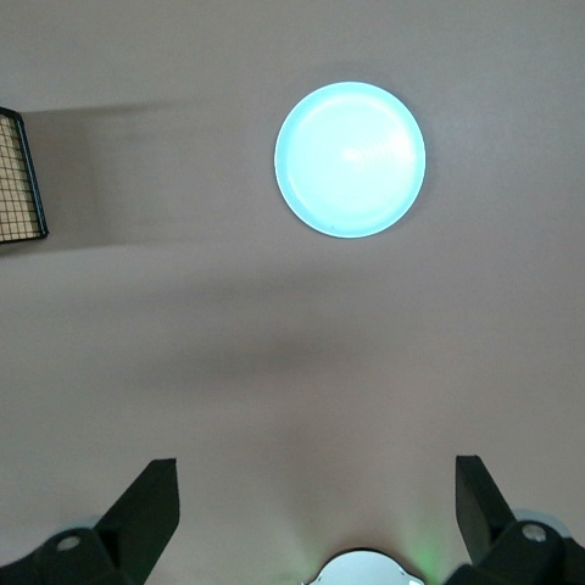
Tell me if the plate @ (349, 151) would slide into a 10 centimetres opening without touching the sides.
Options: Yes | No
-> No
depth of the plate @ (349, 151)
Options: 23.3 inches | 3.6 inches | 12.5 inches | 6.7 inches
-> 23.3 inches
